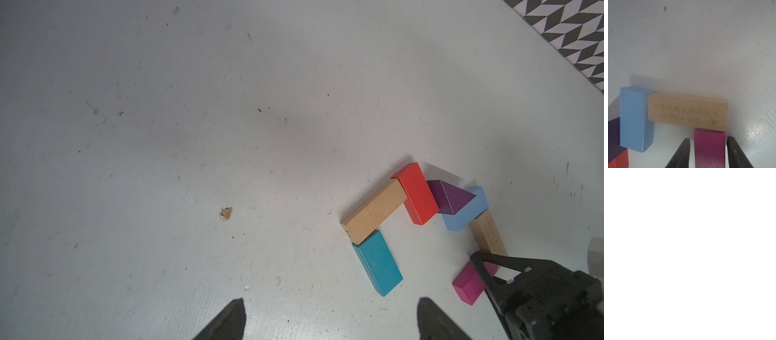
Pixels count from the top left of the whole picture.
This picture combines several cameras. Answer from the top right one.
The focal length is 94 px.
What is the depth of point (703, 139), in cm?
7.6
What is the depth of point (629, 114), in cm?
8.6
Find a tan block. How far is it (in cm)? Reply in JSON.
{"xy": [687, 112], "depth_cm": 7.7}
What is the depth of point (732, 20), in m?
0.076
